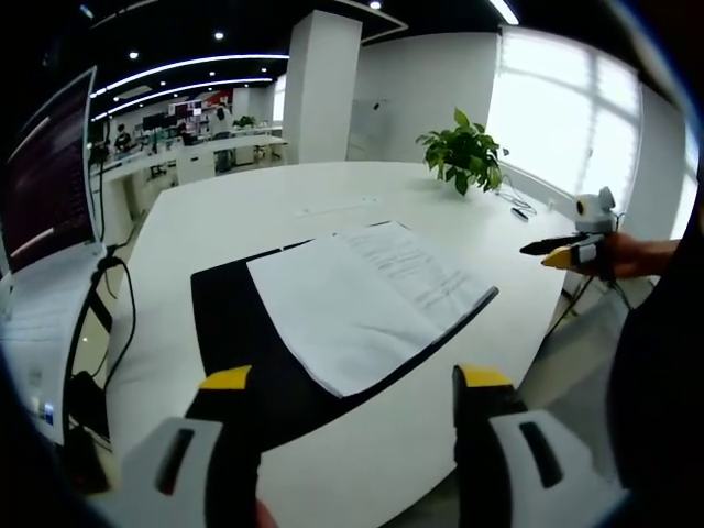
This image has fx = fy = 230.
camera depth of the folder near (232, 309):
30 cm
the spot at pixel (397, 89) camera distance:
252 cm
farther item, the spot at pixel (471, 329) vs the spot at pixel (367, 136):
the spot at pixel (367, 136)
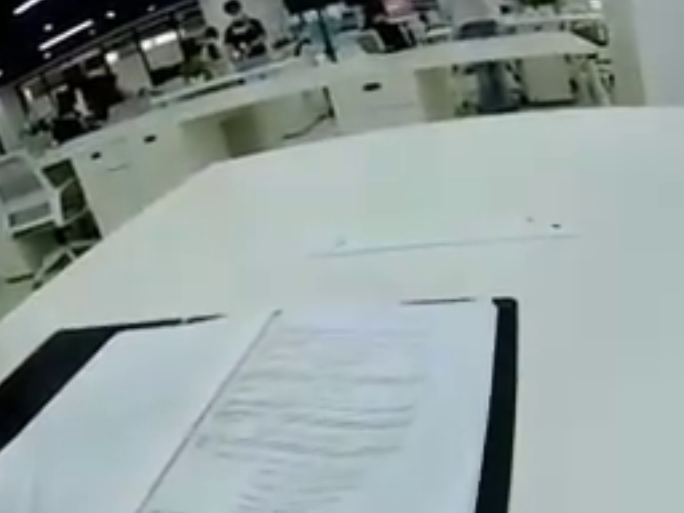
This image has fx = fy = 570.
camera depth of the spot at pixel (460, 434):
30 cm
the spot at pixel (233, 410) camera distance:
36 cm
farther item, the spot at pixel (92, 145) vs the spot at pixel (386, 105):
the spot at pixel (92, 145)
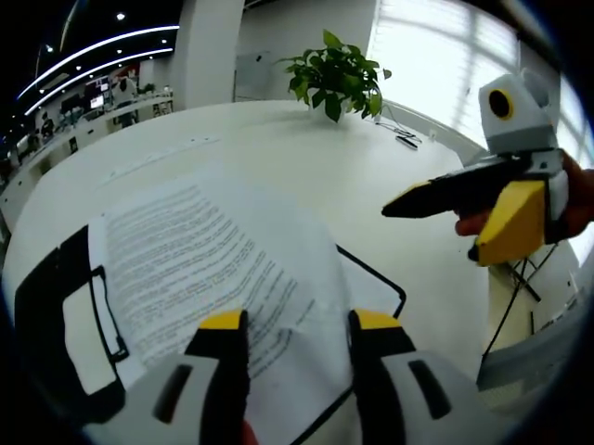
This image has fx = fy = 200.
camera depth of the spot at pixel (154, 246):
14 cm
the slightly raised page near (205, 251) camera distance:
15 cm
farther item, the spot at pixel (174, 194) vs the spot at pixel (355, 279):
the spot at pixel (174, 194)
